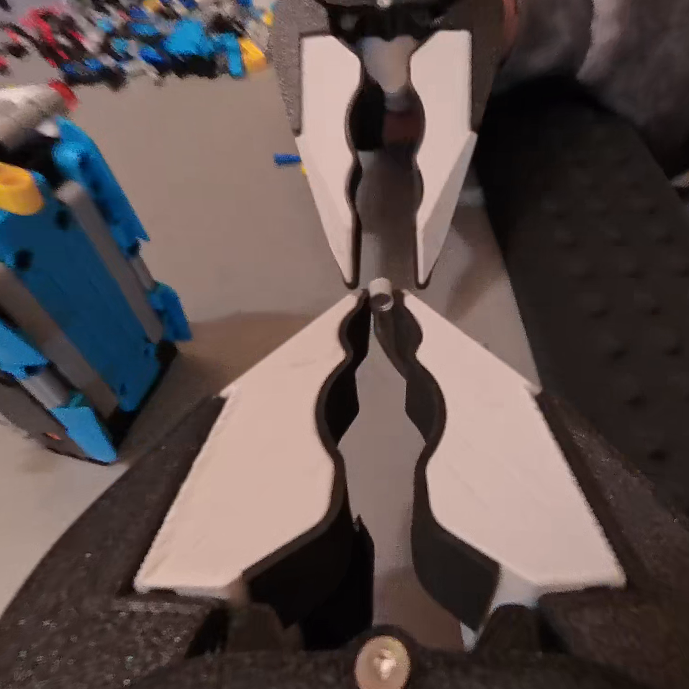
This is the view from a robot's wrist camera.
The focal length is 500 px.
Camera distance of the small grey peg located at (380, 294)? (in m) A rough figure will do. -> approx. 0.14 m
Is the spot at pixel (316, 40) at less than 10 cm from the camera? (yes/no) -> no
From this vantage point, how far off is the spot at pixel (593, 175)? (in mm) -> approx. 258 mm
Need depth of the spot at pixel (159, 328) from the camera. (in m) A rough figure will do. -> approx. 0.20 m
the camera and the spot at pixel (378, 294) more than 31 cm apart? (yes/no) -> no
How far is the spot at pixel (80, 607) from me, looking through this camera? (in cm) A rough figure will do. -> approx. 6 cm
